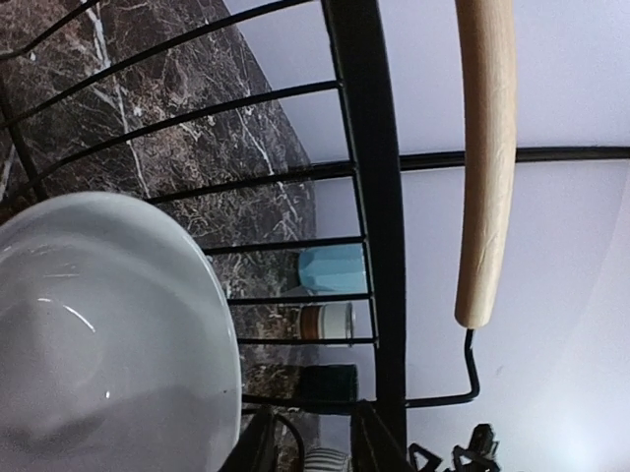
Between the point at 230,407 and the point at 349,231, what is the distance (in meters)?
0.687

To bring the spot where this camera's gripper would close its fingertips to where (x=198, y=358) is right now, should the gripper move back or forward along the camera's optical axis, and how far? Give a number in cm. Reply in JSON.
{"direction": "forward", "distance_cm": 3.1}

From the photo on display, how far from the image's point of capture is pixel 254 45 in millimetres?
438

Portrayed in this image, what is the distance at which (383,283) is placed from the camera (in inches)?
4.68

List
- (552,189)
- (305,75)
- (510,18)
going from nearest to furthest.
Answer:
(510,18), (305,75), (552,189)

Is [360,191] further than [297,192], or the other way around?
[297,192]

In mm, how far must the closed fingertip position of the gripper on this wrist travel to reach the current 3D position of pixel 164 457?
70

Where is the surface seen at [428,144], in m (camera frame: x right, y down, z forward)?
(0.281, -0.214, 0.725)

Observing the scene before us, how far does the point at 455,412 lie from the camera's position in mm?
615

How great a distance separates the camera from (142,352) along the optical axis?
12.2 centimetres

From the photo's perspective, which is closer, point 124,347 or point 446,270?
point 124,347

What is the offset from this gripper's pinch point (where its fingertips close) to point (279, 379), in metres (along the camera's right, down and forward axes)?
(-0.039, 0.135, 0.329)

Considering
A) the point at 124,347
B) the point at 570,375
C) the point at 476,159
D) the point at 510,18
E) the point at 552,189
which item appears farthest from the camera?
the point at 552,189

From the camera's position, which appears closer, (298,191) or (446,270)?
(298,191)

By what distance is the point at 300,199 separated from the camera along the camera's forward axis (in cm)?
61.3

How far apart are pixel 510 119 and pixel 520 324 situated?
2.357 ft

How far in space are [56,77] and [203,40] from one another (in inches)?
7.57

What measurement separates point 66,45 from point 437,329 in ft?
2.467

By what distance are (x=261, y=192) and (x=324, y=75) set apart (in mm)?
241

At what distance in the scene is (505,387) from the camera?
600 millimetres

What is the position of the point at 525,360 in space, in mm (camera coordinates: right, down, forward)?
(483, 273, 605)

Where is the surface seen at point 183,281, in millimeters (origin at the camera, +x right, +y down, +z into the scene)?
(-43, 16, 112)

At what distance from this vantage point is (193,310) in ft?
0.392

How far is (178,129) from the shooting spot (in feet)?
0.809

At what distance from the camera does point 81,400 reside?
0.106m

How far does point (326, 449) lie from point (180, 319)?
0.475 m

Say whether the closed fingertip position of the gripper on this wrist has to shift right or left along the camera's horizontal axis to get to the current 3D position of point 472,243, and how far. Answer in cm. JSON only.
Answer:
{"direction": "right", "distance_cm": 6.0}
